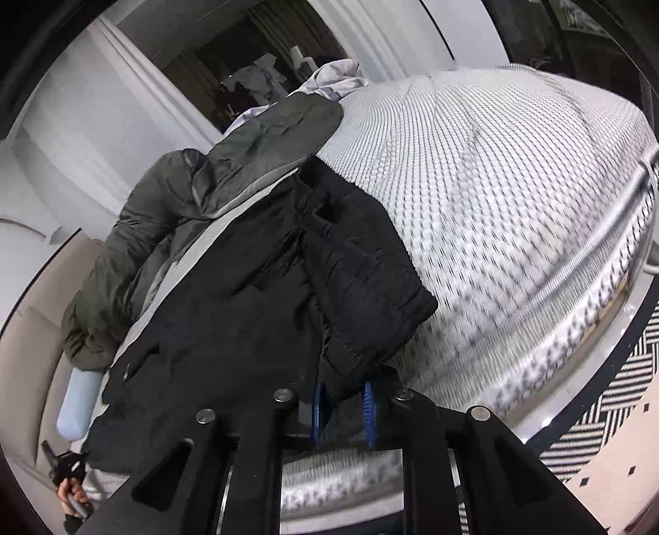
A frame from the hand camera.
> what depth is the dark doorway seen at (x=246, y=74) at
Close to 258 cm.
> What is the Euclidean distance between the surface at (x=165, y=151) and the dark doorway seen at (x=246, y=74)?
approx 218 cm
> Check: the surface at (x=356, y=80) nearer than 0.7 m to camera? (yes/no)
No.
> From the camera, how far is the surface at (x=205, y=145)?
It's roughly 156 cm from the lens.
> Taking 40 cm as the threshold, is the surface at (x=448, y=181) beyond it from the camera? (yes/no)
No.
